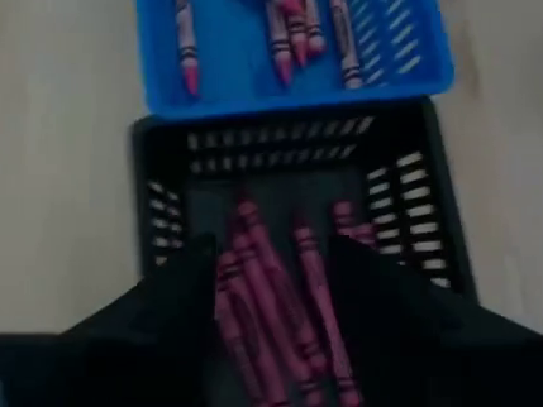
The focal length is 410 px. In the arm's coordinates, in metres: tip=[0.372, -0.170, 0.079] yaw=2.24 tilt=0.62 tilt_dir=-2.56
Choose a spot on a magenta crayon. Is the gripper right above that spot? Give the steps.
Magenta crayon: at (304, 235)
Where the gripper would land: (253, 272)
Error right in the image: about 0.023 m
Error up in the image: about 0.016 m
Image right, in the arm's axes = (cos(yaw), sin(yaw)) = (cos(2.24), sin(2.24)) = (-0.620, 0.784)
Image up, in the arm's axes = (-sin(yaw), cos(yaw)) = (-0.784, -0.620)
Move = error right * image right + error up * image up = 0.023 * (-0.620, 0.784) + 0.016 * (-0.784, -0.620) = (-0.027, 0.008) m
Goal = tip + move = (0.372, -0.170) + (-0.027, 0.008) = (0.345, -0.162) m
Distance to move = sqrt((-0.027)^2 + 0.008^2) = 0.028 m
Lined up (within 0.02 m)? 0.028 >= 0.02, so no
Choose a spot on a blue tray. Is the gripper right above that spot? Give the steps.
Blue tray: at (403, 41)
Where the gripper would land: (253, 272)
Error right in the image: about 0.060 m
Error up in the image: about 0.092 m
Image right, in the arm's axes = (cos(yaw), sin(yaw)) = (cos(2.24), sin(2.24)) = (-0.620, 0.784)
Image up, in the arm's axes = (-sin(yaw), cos(yaw)) = (-0.784, -0.620)
Move = error right * image right + error up * image up = 0.060 * (-0.620, 0.784) + 0.092 * (-0.784, -0.620) = (-0.109, -0.010) m
Goal = tip + move = (0.372, -0.170) + (-0.109, -0.010) = (0.263, -0.180) m
Distance to move = sqrt((-0.109)^2 + (-0.010)^2) = 0.109 m
Lined up (within 0.02 m)? 0.109 >= 0.02, so no
